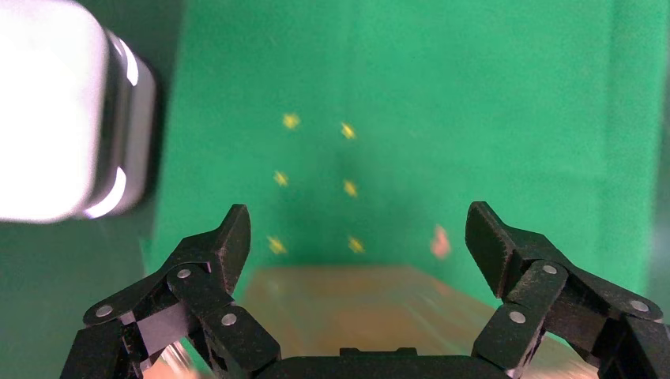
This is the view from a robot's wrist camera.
Can you tell how far pixel (551,194) is from the camera?
Options: 397 millimeters | 706 millimeters
Answer: 397 millimeters
What's the camera's distance to pixel (614,332)?
Options: 89 millimeters | 44 millimeters
Answer: 89 millimeters
What's nearer the camera in this picture, pixel (476,238) or pixel (637,227)?
Options: pixel (637,227) | pixel (476,238)
Answer: pixel (476,238)
what depth is pixel (617,17) at
Options: 195 millimeters | 45 millimeters | 94 millimeters | 405 millimeters
Answer: 405 millimeters
